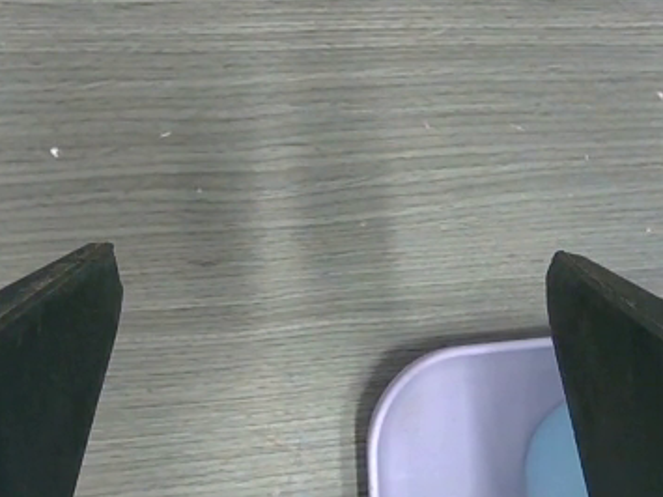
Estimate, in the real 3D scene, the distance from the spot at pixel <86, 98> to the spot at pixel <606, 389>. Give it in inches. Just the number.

7.5

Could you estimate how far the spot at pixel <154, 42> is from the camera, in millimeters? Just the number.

244

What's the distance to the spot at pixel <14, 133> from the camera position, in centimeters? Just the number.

23.8

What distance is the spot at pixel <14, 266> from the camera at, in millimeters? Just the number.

240

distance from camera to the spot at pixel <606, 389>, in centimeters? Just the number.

12.0

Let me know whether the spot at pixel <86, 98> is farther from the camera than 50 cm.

nope

